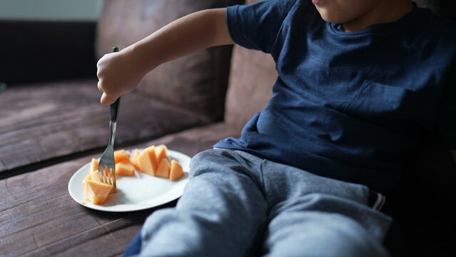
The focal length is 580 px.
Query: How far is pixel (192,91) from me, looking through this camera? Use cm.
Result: Somewhere near 116.7 cm.
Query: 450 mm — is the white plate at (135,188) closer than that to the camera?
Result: No
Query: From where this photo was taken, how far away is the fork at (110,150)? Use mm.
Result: Looks like 826 mm.
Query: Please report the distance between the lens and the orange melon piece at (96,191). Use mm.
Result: Its depth is about 796 mm.
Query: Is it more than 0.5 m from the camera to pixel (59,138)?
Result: Yes
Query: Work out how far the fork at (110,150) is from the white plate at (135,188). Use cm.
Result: approx 6.6 cm
